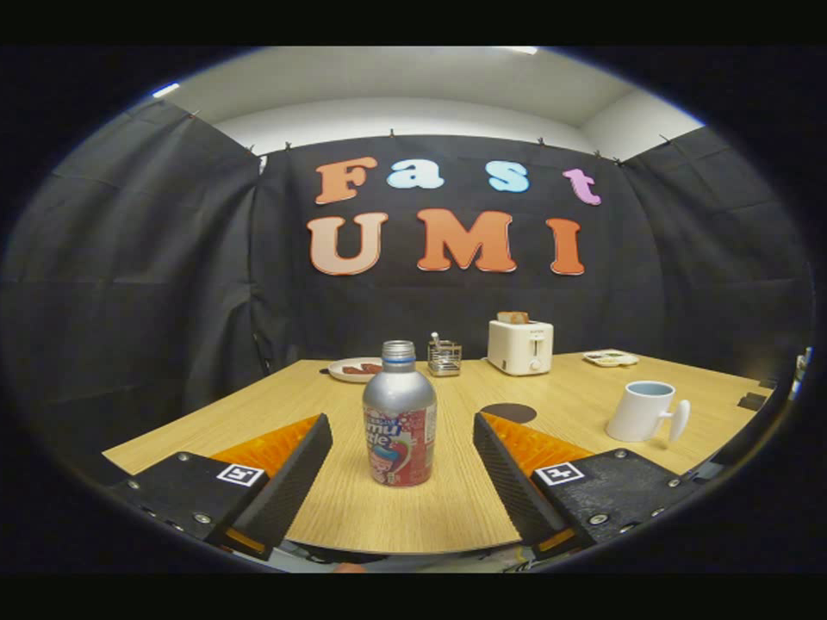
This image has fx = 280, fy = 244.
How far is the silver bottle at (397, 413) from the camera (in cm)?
24.2
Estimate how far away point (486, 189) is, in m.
0.894
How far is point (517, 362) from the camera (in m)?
0.625
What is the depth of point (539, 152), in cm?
85.7
